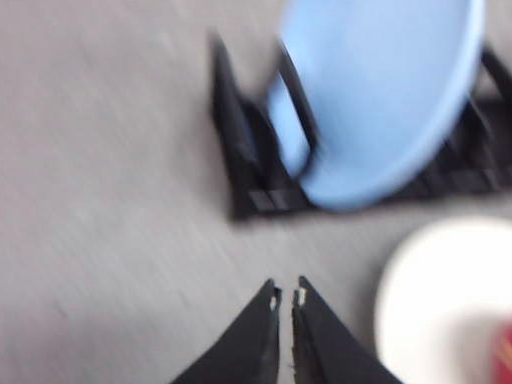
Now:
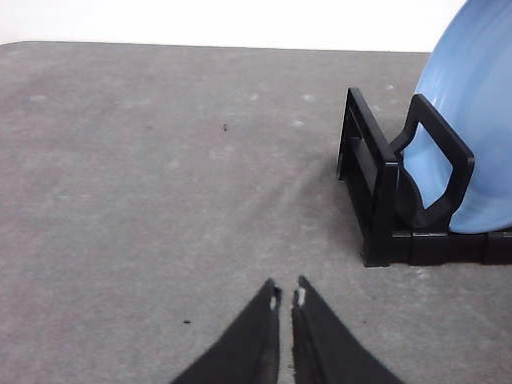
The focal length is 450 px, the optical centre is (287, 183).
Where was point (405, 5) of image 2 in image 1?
out of view
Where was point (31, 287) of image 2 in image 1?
out of view
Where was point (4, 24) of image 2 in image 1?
out of view
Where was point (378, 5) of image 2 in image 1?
out of view
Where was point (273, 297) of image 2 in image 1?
on the gripper
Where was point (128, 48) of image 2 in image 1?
out of view
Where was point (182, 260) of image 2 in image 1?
[51, 241]
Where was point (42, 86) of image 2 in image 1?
out of view
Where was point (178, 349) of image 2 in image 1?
[54, 339]
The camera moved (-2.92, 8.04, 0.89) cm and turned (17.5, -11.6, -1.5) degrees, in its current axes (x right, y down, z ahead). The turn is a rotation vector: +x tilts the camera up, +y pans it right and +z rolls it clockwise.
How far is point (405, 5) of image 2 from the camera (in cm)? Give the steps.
Match in image 1: out of view, so can't triangulate
Depth by eye ≈ 68.6 cm
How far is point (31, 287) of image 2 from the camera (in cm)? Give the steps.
Match in image 1: out of view, so can't triangulate
Depth by eye ≈ 27.4 cm
